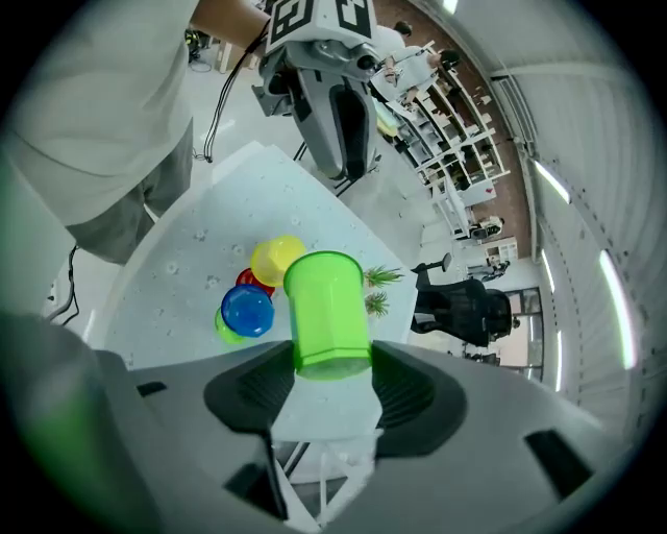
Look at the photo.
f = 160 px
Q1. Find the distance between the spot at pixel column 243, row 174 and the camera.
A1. Roughly 12.0 in from the viewpoint.

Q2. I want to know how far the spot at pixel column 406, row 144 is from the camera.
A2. Depth: 105.9 in.

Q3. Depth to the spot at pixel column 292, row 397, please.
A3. The depth is 11.1 in.

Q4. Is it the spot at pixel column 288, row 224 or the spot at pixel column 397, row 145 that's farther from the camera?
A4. The spot at pixel column 397, row 145 is the farther one.

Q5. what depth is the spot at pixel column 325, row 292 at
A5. The camera is 4.2 in from the spot at pixel column 325, row 292.

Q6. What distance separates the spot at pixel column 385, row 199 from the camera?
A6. That's 83.6 in.

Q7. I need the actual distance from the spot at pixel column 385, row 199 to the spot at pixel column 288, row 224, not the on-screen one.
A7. That's roughly 84.3 in.

